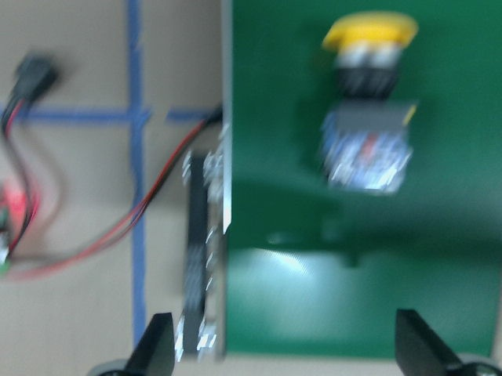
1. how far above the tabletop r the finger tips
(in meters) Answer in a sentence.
I'd estimate 0.112 meters.
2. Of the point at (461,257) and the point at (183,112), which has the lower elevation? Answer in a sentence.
It's the point at (183,112).
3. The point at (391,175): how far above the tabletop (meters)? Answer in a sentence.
It's 0.080 meters up.
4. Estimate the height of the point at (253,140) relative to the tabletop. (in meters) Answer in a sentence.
It's 0.076 meters up.
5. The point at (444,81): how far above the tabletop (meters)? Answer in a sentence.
It's 0.078 meters up.
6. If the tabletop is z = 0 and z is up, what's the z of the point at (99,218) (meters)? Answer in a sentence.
Its height is 0.000 meters.
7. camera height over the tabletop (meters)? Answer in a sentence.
It's 0.264 meters up.
